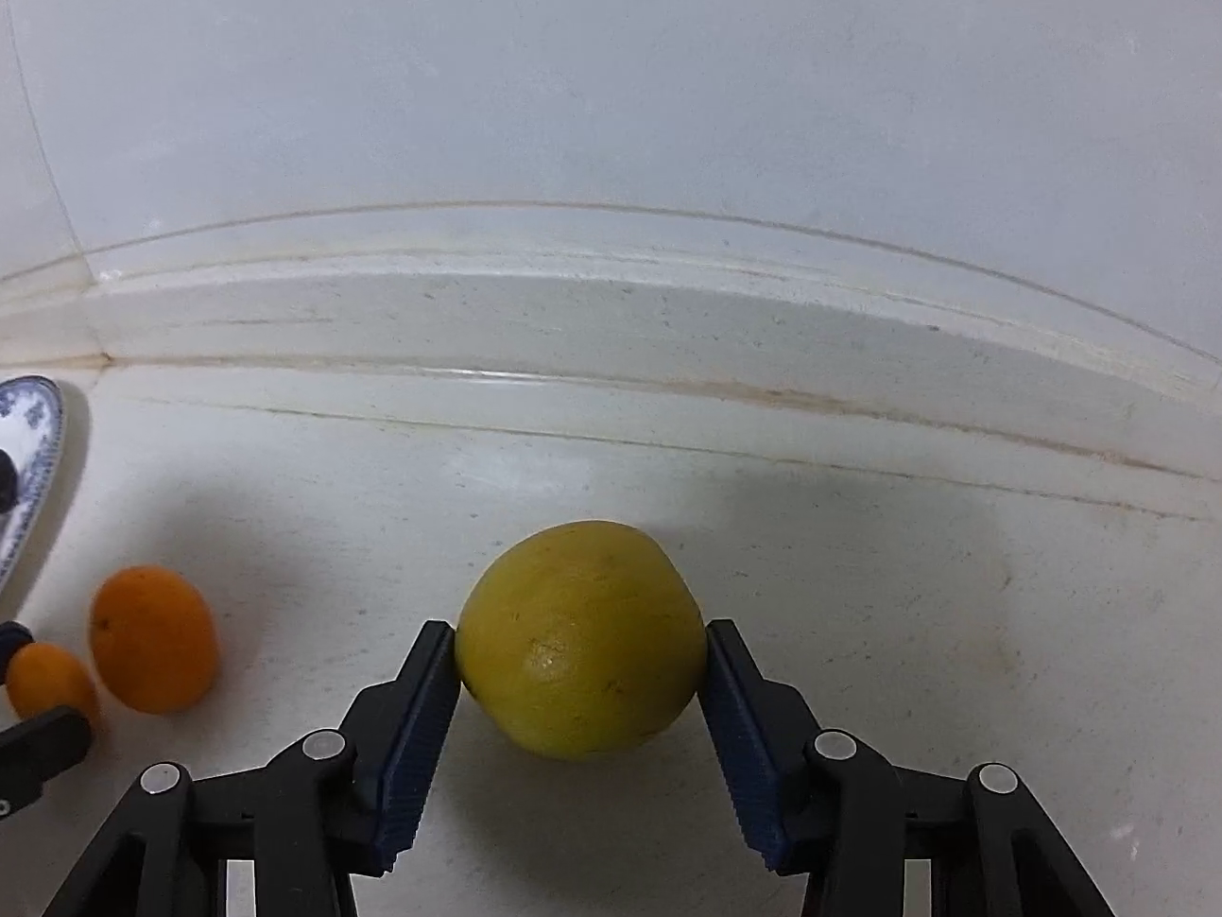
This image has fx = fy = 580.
1. As a shutter curtain closes across the frame starting from the left, which is hidden last, the small orange at x=151, y=621 or the large yellow-green fruit at x=581, y=634?
the large yellow-green fruit
2. Which way do you tap the small orange at x=151, y=621, left or right in this view, to close the gap between it and the large yellow-green fruit at x=581, y=634?
right
